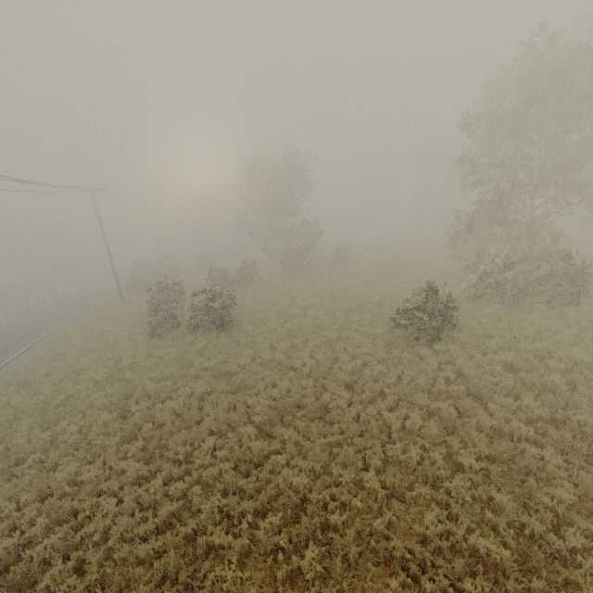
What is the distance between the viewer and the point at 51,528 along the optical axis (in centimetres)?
786

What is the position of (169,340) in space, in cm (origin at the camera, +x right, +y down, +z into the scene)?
(-845, 292, 1967)

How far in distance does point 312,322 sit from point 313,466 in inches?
403

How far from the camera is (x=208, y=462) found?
9164 mm

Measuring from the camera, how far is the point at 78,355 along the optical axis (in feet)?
62.3

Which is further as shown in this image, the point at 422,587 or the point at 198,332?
the point at 198,332

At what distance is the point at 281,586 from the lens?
234 inches

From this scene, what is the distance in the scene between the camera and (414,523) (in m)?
6.70

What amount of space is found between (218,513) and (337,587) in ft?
11.7

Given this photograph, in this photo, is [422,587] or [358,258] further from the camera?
[358,258]

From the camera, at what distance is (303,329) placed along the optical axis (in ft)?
58.1

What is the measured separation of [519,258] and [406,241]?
28.5 metres

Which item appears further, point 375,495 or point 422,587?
point 375,495

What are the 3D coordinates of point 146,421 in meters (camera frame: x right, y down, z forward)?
(-5.91, 4.92, 11.70)

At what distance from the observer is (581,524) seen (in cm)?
593

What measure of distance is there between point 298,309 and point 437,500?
14.8 m

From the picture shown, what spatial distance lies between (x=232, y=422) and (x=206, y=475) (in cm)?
212

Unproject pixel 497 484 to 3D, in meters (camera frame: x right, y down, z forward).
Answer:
(4.98, 4.66, 7.36)

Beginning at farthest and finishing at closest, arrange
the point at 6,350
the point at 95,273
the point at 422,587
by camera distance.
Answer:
1. the point at 95,273
2. the point at 6,350
3. the point at 422,587

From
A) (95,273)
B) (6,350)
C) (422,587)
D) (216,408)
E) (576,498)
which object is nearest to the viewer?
(422,587)

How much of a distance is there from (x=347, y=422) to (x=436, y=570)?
4.27 metres

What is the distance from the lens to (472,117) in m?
19.1
